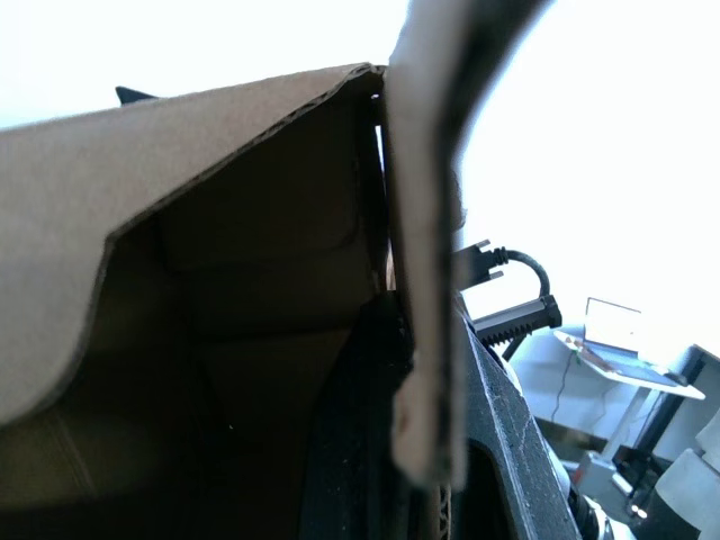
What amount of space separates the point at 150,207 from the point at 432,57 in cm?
4.2

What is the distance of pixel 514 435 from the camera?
6.6 centimetres

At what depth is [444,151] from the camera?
0.202 feet

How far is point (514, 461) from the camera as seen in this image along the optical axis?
62mm

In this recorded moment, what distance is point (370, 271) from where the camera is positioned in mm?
106

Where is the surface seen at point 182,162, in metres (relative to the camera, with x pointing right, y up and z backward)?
(-0.022, 0.013, -0.055)

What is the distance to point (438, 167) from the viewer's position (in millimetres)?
64

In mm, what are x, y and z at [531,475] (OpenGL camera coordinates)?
(24, -30, -62)

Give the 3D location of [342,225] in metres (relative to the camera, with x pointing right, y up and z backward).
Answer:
(-0.004, 0.009, -0.099)

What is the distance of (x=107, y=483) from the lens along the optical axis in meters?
0.100

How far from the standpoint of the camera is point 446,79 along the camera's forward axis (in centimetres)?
5.7

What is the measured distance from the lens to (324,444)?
2.48 inches

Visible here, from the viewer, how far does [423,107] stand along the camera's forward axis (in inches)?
2.50
